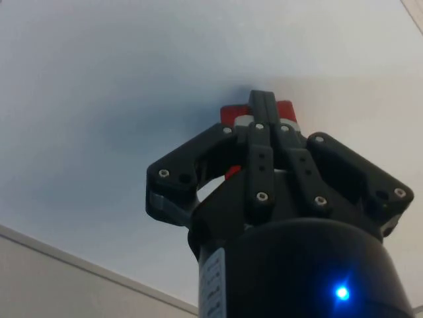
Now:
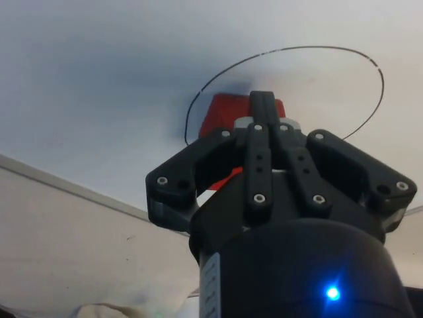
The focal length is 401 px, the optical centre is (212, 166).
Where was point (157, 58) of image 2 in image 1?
hidden
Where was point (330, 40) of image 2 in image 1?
hidden
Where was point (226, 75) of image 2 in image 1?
hidden
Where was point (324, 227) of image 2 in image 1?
on the gripper
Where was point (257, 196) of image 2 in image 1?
moved
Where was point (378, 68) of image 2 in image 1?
hidden
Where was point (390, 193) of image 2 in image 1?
moved
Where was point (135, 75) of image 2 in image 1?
hidden
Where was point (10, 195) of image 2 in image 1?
[78, 287]
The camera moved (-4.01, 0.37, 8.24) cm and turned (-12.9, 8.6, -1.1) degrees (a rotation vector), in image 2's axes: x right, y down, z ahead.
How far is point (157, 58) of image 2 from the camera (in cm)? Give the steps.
In image 1: hidden, so can't triangulate
Depth: about 24.4 cm
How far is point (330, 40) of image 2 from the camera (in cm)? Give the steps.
In image 1: hidden, so can't triangulate
Depth: about 24.4 cm
